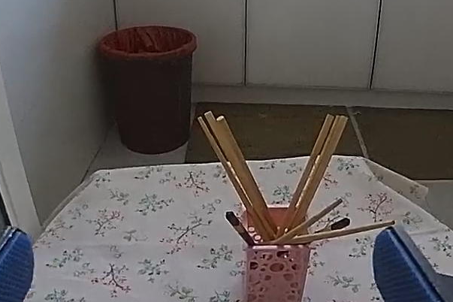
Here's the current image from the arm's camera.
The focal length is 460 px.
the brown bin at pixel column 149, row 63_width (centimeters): 22.9
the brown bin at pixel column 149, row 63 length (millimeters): 373
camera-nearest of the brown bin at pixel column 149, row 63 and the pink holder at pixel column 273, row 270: pink holder
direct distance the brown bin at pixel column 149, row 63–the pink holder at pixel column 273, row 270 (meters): 0.754
